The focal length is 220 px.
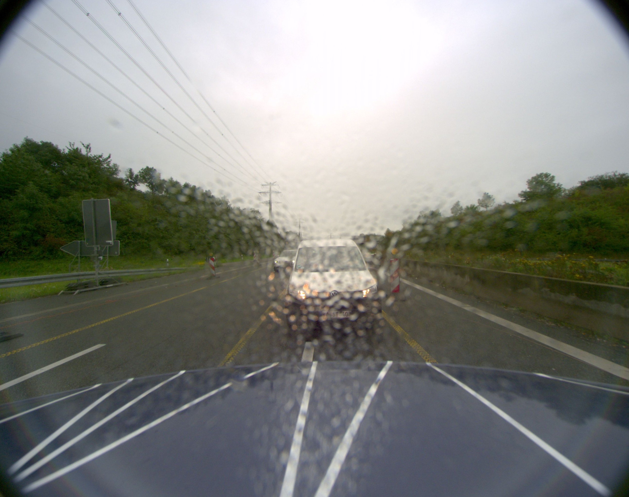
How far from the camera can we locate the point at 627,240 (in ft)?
110

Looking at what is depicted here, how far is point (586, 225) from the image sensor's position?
37540 mm

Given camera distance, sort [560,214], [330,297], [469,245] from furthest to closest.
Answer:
[469,245] > [560,214] > [330,297]

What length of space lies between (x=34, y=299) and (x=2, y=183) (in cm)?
2567

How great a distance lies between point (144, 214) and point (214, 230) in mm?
11987

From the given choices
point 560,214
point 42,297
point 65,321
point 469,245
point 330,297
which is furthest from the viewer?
point 469,245

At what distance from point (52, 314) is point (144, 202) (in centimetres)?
3482

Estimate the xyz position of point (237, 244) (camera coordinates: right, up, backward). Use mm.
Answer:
(-15315, 1284, -43503)

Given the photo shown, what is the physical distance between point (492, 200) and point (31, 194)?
92.9 m

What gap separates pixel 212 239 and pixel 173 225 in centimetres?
652

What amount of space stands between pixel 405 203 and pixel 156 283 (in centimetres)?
1293

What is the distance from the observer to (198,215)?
143 feet

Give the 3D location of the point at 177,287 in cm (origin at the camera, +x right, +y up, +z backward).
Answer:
(-657, -175, -1048)

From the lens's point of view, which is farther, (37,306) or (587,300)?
(37,306)

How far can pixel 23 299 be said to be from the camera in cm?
788

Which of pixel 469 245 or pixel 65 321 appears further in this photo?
pixel 469 245

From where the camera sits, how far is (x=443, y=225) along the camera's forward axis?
227 feet

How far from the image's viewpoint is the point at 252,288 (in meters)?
9.52

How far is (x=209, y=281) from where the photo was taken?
40.1 feet

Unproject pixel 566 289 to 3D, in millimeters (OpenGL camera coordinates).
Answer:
(4696, -722, -4130)

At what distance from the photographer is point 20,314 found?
6.35m

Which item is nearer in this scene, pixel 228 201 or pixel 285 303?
pixel 285 303

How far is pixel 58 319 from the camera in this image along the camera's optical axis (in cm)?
579
